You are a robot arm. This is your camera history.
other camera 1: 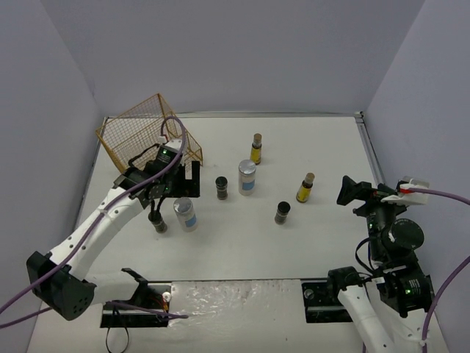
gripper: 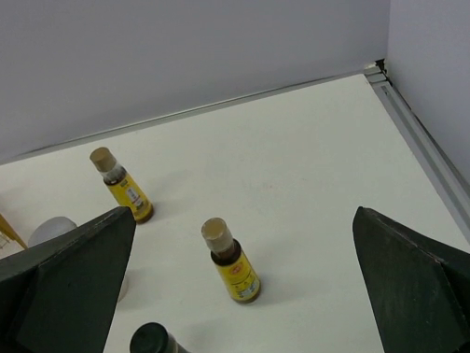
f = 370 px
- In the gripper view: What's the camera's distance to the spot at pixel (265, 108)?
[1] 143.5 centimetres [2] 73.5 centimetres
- 2
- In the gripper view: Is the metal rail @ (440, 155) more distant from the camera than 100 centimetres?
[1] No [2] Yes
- 1
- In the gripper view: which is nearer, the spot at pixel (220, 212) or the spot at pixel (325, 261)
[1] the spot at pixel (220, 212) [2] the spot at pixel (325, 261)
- 2
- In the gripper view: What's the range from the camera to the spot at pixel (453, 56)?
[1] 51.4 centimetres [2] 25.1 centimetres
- 1
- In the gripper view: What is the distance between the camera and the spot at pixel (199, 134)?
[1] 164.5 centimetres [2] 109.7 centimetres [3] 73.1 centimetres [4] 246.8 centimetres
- 3
